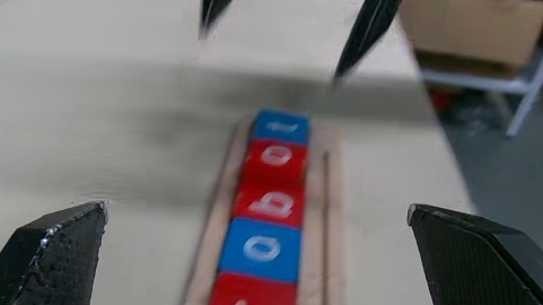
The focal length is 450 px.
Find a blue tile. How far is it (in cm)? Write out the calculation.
Position in the image: (261, 250)
Edge pixels: (225, 243), (298, 257)
Apparent size = √((298 - 225)² + (257 - 243)²) = 74 px
Real size ≈ 3.0 cm
Depth = focal length × real size / apparent size = 450 × 3.0 / 74 = 18.2 cm
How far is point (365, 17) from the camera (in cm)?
21.3
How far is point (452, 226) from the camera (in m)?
0.087
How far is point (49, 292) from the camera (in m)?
0.071
